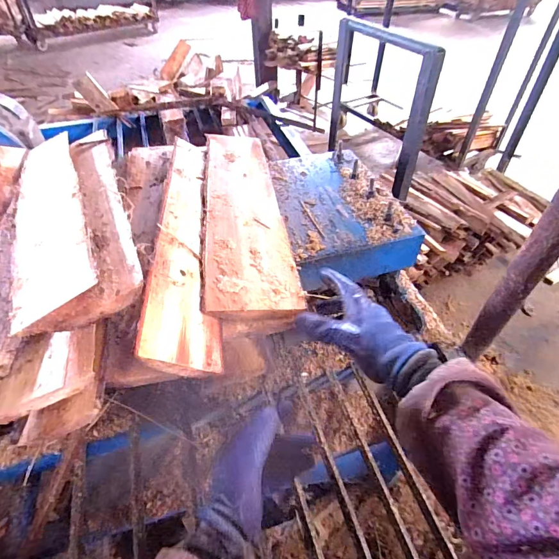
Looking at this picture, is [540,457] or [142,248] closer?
[540,457]

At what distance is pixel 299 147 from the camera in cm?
115.4

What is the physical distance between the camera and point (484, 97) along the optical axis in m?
2.310

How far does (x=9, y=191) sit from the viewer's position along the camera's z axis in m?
0.629

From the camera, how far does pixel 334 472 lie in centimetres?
51.4

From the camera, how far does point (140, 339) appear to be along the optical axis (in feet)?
1.275

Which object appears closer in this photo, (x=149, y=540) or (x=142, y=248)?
(x=142, y=248)

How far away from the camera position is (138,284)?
1.338 ft

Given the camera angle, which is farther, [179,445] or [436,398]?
[179,445]

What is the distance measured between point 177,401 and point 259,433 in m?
0.220

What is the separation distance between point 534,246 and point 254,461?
38.1 centimetres

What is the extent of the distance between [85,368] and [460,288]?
178.7cm

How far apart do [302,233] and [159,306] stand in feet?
0.973

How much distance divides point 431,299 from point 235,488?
180.9cm

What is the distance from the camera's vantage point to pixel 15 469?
1.723 feet

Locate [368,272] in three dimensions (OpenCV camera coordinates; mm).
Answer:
(162, -12, 679)

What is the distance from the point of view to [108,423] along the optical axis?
1.813ft

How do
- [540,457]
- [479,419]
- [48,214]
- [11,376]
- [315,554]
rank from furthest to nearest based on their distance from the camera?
[48,214]
[315,554]
[11,376]
[479,419]
[540,457]

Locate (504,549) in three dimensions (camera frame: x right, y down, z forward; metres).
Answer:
(0.178, 0.215, 0.296)

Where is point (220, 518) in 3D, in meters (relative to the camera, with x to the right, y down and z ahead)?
(-0.057, 0.230, 0.358)

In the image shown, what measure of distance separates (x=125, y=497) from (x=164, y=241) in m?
0.409

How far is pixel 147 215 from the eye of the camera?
0.602 meters

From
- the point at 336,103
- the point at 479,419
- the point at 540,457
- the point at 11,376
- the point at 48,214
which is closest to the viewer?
the point at 540,457
